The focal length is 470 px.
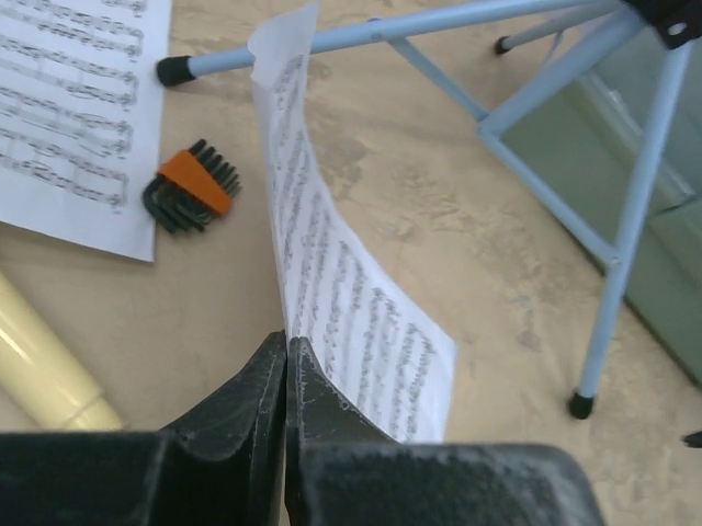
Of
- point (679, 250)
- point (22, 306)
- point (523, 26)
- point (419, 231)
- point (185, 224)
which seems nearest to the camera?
point (22, 306)

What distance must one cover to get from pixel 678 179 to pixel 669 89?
169mm

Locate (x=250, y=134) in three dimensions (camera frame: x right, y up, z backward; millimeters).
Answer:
(-79, 100, -363)

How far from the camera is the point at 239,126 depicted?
36.0 cm

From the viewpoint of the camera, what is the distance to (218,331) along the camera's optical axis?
0.968ft

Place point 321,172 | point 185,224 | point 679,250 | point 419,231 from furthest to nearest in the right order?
point 679,250 > point 419,231 > point 321,172 > point 185,224

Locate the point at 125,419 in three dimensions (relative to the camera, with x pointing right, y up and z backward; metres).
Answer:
(-0.124, -0.086, -0.250)

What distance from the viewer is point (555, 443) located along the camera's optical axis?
419 millimetres

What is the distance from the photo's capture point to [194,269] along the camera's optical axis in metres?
0.301

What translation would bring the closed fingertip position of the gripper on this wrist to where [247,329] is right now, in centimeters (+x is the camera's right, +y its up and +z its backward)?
(-4.9, -1.8, -15.9)

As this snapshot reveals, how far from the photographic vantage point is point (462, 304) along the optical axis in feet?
1.370

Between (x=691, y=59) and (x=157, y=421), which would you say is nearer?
(x=157, y=421)

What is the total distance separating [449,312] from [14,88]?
351 mm

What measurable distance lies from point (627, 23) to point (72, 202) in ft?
1.159

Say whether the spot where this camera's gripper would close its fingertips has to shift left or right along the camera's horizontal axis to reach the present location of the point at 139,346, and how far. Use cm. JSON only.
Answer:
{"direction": "left", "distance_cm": 10.4}

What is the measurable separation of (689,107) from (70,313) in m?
0.493

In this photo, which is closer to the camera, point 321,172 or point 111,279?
point 111,279

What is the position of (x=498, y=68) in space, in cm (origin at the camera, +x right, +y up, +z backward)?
(17.9, 23.9, -59.5)

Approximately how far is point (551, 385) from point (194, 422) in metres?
0.427

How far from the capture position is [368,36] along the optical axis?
1.016 feet

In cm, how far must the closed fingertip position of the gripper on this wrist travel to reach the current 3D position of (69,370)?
14.0

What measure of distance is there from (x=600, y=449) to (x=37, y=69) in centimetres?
54.4

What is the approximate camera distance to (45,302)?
0.814 feet

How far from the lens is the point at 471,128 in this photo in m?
0.519

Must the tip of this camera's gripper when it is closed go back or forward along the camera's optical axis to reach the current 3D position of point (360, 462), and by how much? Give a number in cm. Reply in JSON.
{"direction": "back", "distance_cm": 11.5}

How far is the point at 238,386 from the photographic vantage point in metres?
0.095

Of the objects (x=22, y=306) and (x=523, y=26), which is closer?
(x=22, y=306)
